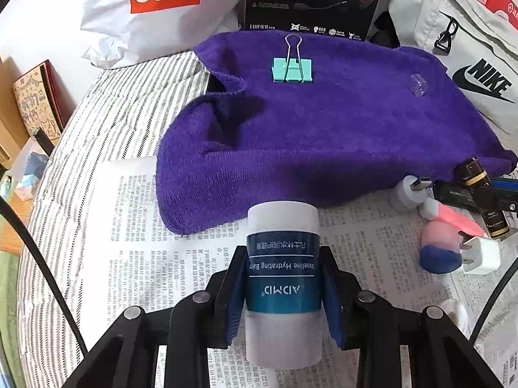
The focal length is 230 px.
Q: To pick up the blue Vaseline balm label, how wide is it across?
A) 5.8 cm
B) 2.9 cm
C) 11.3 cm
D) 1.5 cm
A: B
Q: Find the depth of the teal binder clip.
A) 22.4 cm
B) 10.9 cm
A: A
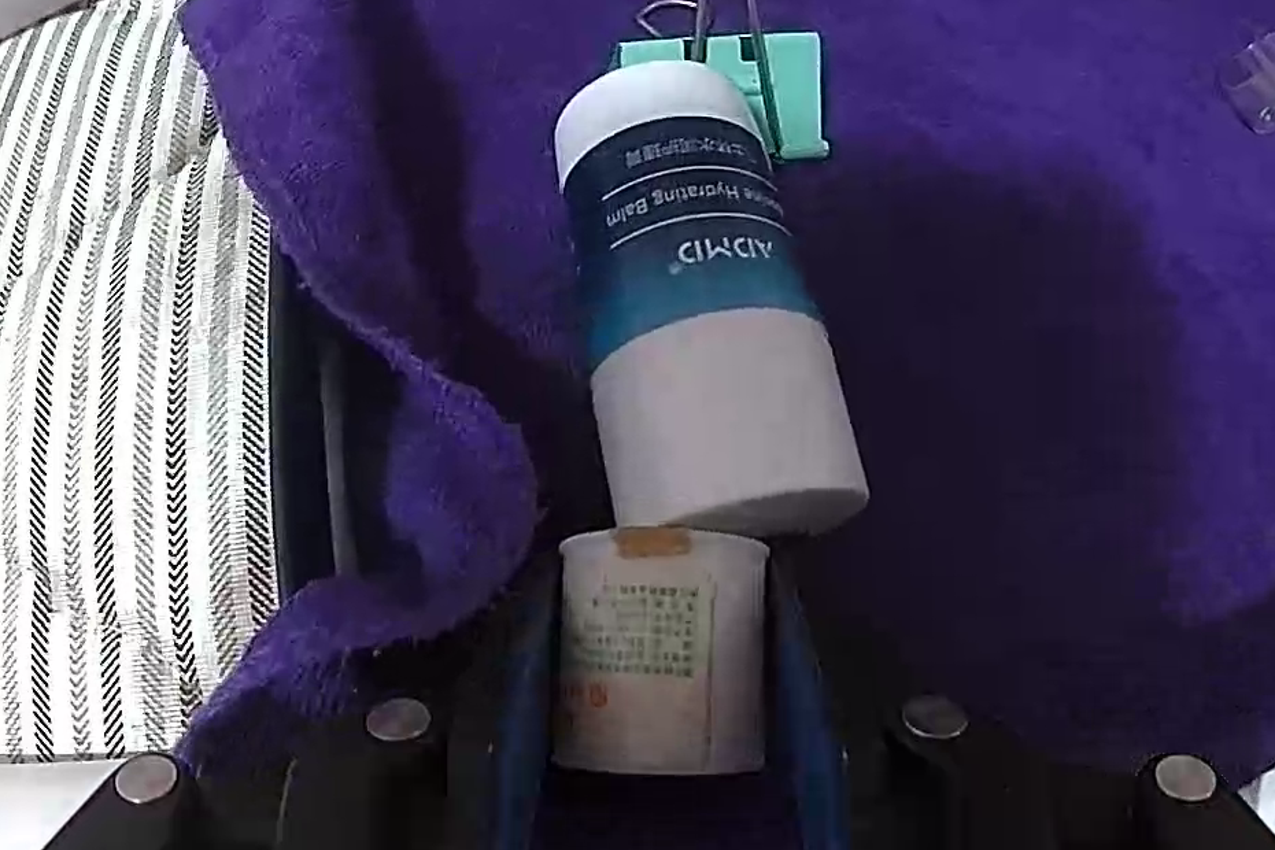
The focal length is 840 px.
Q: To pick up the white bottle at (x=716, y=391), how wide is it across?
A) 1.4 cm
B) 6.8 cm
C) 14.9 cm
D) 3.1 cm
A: D
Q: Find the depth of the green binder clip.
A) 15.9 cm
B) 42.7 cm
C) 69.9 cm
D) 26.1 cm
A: A
